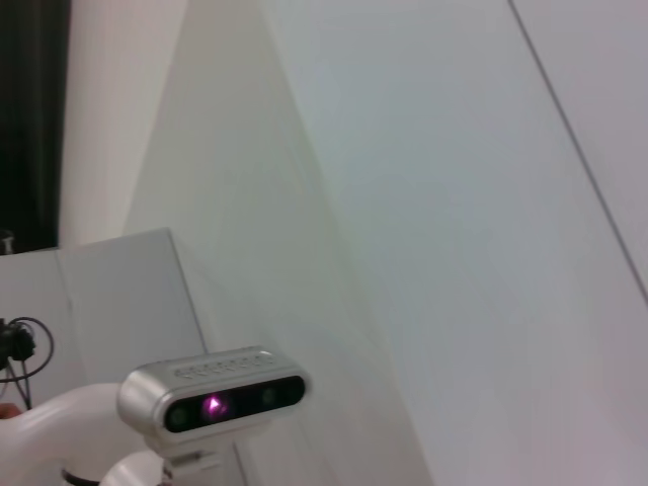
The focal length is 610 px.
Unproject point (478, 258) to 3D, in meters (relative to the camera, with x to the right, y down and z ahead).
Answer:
(0.159, 0.015, 0.663)

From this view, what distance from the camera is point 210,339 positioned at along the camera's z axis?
5.180 feet

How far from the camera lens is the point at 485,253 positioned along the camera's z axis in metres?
0.652

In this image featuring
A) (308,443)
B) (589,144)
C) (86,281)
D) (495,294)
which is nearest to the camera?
(589,144)

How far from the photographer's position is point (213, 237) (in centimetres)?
142.9

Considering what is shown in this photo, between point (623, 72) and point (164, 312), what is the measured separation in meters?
1.402

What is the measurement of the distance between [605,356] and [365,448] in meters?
0.543

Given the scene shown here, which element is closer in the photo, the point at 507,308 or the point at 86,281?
the point at 507,308

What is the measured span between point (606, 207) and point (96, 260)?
4.706 ft

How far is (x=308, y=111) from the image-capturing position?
3.053ft

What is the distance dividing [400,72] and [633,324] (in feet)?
1.254

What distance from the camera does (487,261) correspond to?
65.3 centimetres

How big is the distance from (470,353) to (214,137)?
81.4cm

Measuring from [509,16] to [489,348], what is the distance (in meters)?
0.344

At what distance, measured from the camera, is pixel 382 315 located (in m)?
0.846

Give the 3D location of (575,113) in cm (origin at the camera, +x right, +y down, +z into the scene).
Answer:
(21.1, -11.3, 53.3)

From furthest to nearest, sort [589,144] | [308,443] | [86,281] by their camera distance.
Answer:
[86,281] → [308,443] → [589,144]

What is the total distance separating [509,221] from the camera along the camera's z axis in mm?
615

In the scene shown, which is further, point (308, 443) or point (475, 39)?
point (308, 443)

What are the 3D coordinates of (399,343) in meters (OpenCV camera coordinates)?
(0.092, 0.134, 0.826)

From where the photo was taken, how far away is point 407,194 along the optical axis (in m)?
0.750

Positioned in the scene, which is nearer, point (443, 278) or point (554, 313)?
point (554, 313)

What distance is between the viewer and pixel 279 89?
100.2 cm
